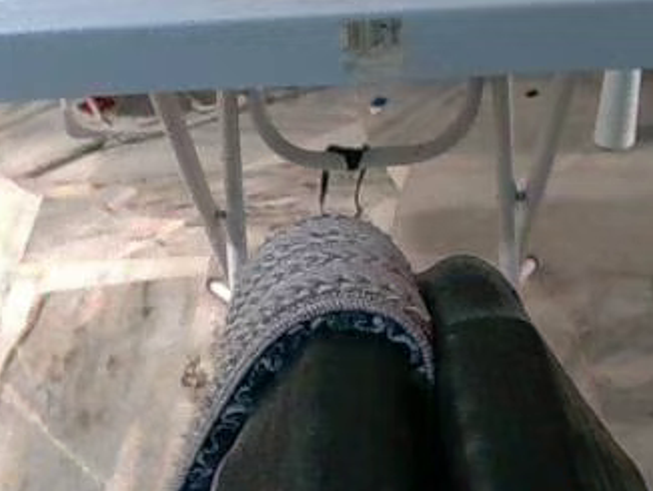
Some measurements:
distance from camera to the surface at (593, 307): 1257 millimetres
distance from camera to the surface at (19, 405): 1210 millimetres
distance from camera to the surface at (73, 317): 1365 millimetres
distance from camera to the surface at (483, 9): 427 millimetres
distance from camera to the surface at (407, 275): 86 millimetres
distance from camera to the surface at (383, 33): 437 millimetres
